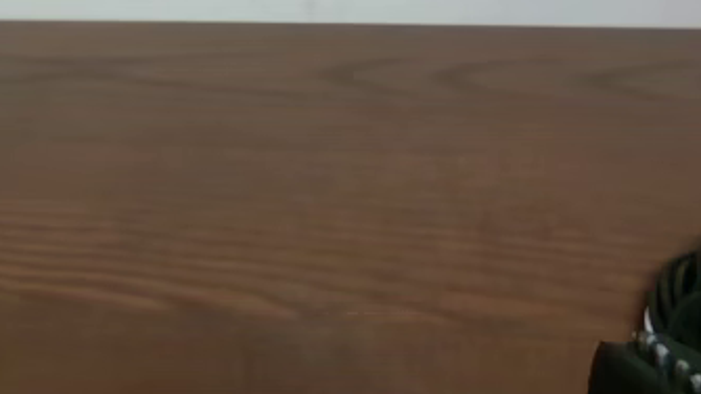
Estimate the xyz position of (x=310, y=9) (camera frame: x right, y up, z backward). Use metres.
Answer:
(-0.036, 0.167, -0.593)

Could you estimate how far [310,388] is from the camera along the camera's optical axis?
29.3 cm

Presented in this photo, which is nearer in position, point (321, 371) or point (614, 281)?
point (321, 371)

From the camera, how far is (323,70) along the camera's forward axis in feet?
1.724

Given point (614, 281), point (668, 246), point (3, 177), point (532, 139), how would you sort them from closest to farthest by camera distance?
point (614, 281), point (668, 246), point (3, 177), point (532, 139)

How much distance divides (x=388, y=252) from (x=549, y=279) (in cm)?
8.0

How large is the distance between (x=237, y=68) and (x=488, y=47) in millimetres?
208

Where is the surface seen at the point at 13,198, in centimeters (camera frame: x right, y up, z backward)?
(-20.1, -0.1, -39.0)

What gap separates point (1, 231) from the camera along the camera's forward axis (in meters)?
0.366

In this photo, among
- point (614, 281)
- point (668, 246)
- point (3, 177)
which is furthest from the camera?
point (3, 177)

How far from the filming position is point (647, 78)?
0.523 metres

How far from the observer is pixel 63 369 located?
0.295 metres

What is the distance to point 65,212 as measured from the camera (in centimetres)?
38.1

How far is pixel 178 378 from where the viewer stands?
0.964ft

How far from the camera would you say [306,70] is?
525mm

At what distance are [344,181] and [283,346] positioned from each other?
5.08 inches

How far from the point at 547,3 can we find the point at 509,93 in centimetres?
13.7

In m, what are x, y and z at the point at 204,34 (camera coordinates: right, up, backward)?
(-0.129, 0.143, -0.579)

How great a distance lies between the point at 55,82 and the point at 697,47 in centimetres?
51.7

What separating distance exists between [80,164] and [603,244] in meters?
0.310

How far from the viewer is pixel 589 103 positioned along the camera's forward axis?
0.492 m

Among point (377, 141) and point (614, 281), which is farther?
point (377, 141)
